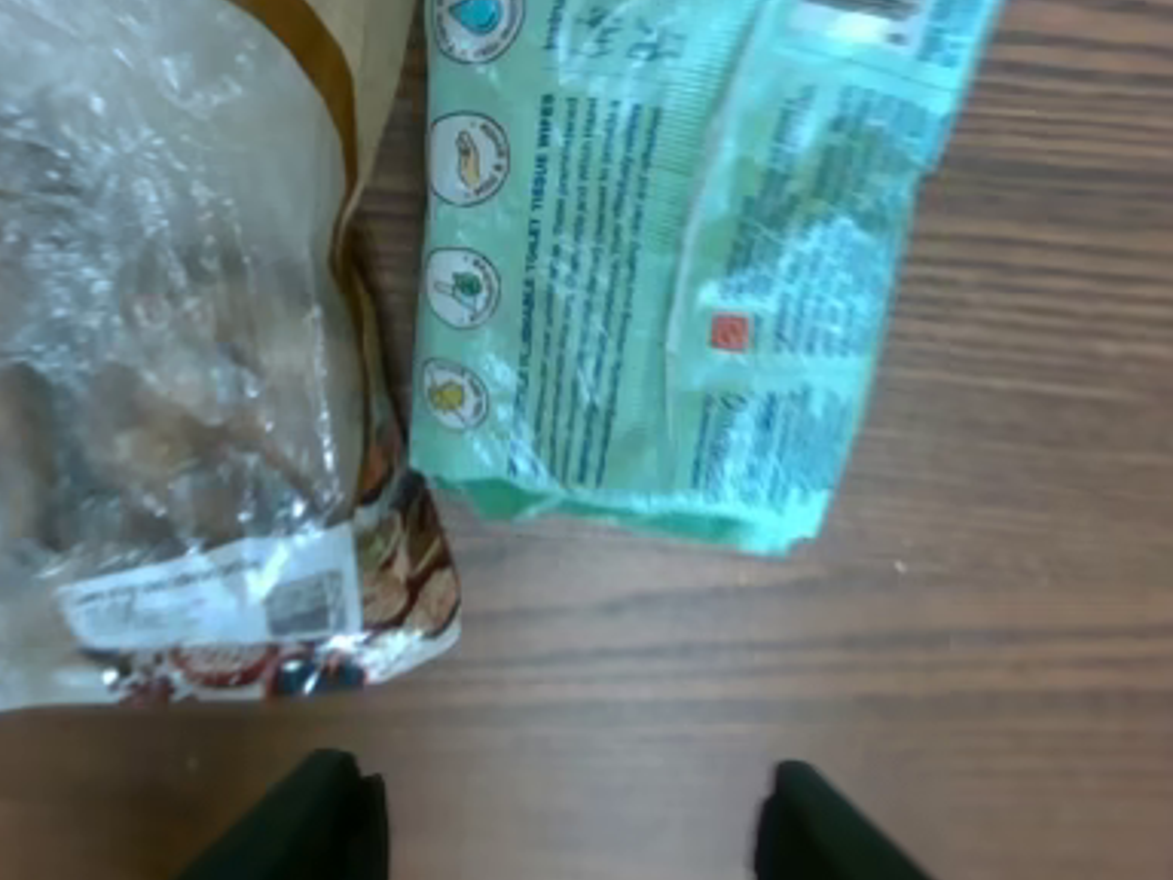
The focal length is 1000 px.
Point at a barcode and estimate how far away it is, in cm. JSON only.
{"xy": [303, 603], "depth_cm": 18.6}
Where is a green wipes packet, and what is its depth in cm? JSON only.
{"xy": [704, 53], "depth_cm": 12.7}
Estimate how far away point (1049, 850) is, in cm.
26.8
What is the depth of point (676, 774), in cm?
26.1
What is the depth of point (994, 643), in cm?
22.1
